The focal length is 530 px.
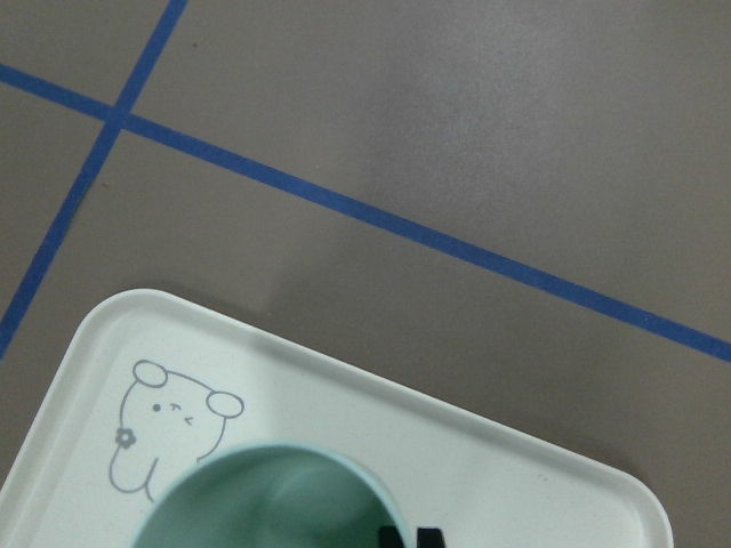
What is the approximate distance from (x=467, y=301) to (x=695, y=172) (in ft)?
0.472

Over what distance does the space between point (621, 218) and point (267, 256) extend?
0.189 m

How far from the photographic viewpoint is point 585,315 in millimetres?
273

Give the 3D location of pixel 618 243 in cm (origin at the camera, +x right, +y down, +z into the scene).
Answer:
(13.4, -1.5, 27.9)

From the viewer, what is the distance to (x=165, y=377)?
0.264 meters

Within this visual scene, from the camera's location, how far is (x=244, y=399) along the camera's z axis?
26.3cm

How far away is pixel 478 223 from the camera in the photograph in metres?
0.279

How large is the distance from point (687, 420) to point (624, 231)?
0.333 feet

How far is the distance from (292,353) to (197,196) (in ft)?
0.321

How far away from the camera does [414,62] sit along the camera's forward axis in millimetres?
292

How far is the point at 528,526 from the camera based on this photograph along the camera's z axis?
0.256m

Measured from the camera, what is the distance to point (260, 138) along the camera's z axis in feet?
0.934

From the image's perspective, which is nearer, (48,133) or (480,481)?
(480,481)

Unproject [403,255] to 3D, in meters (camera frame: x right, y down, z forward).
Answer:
(0.020, -0.009, 0.277)

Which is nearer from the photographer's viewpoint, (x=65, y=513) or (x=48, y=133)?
(x=65, y=513)

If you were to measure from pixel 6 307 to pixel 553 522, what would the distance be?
29.6cm

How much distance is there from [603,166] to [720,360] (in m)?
0.117

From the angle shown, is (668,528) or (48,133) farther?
(48,133)

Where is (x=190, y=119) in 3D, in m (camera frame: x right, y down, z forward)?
(-0.095, -0.083, 0.286)

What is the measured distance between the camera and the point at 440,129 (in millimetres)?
286

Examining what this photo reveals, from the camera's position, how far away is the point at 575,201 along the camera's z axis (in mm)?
282
